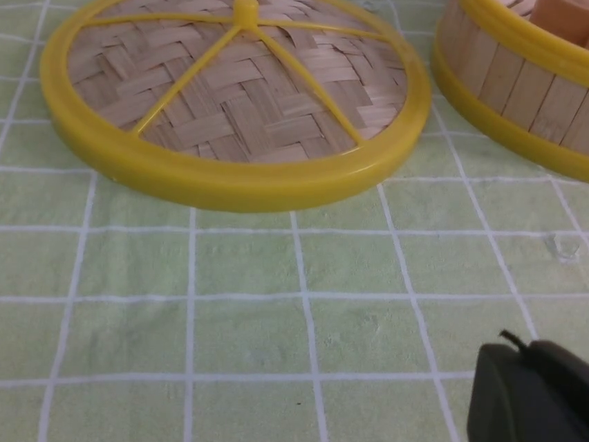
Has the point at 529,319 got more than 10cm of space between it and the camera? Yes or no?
yes
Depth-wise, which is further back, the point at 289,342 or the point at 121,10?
point at 121,10
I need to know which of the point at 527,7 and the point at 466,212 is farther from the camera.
point at 527,7
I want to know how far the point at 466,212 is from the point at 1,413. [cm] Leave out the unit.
22.7
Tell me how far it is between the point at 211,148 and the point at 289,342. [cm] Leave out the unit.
10.3
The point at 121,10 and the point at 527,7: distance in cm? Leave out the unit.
26.2
